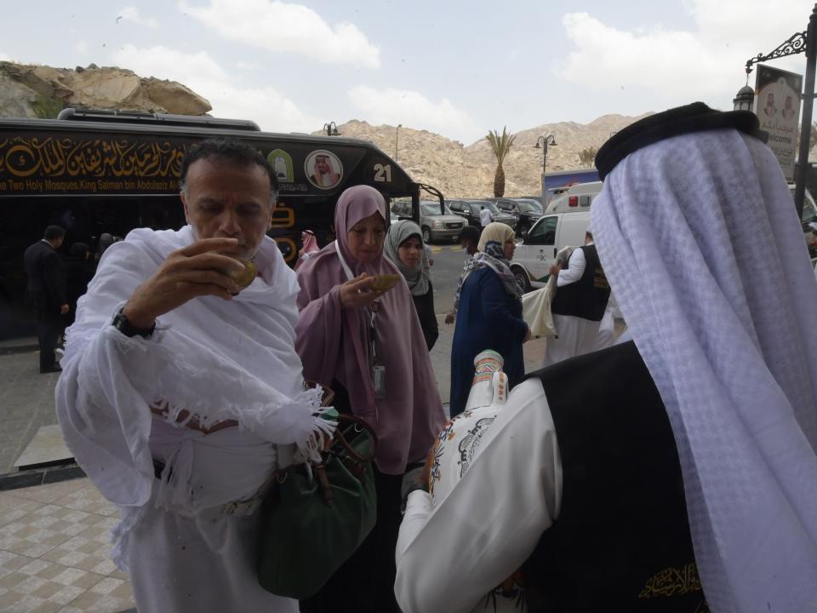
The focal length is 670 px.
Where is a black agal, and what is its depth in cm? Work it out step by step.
Location: (671, 129)
Edges: (596, 155), (752, 112)
Apparent size = √((752 − 596)² + (155 − 112)²) = 162 px
True size ≈ 21.6 cm
Depth = focal length × true size / apparent size = 670 × 21.6 / 162 = 89.3 cm
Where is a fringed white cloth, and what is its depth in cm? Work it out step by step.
Location: (181, 380)
Edges: (87, 472), (294, 275)
Apparent size = √((294 − 87)² + (472 − 275)²) = 286 px
True size ≈ 46.0 cm
Depth = focal length × true size / apparent size = 670 × 46.0 / 286 = 107.8 cm
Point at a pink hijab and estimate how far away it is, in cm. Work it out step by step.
Location: (349, 344)
Edges: (339, 198), (410, 461)
Apparent size = √((410 − 339)² + (461 − 198)²) = 272 px
True size ≈ 70.9 cm
Depth = focal length × true size / apparent size = 670 × 70.9 / 272 = 174.6 cm
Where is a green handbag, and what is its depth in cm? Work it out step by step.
Location: (319, 512)
Edges: (275, 592), (367, 424)
Apparent size = √((367 − 275)² + (592 − 424)²) = 192 px
True size ≈ 33.8 cm
Depth = focal length × true size / apparent size = 670 × 33.8 / 192 = 117.9 cm
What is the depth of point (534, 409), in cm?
83.5
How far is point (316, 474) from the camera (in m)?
1.225
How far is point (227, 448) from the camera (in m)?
1.128
